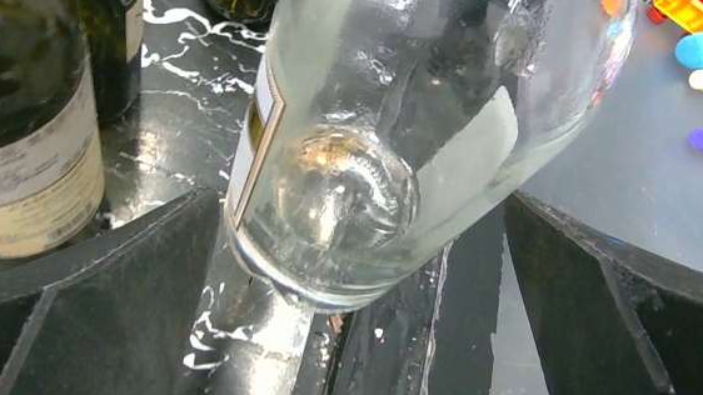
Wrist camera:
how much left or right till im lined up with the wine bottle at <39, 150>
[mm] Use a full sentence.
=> The arm's lateral step to align the jaws with the wine bottle at <39, 150> is 105 millimeters to the left.
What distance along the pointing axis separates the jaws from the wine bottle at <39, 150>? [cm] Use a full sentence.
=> The wine bottle at <39, 150> lies ahead of the gripper tips, along the gripper axis, by 1.7 centimeters.
